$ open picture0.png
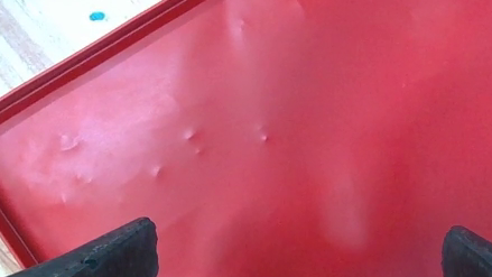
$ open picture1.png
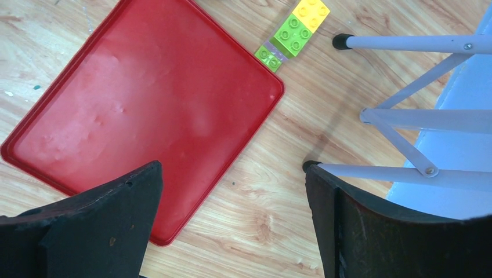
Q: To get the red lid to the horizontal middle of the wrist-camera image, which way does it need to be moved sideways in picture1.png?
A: right
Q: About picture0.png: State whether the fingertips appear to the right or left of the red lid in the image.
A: left
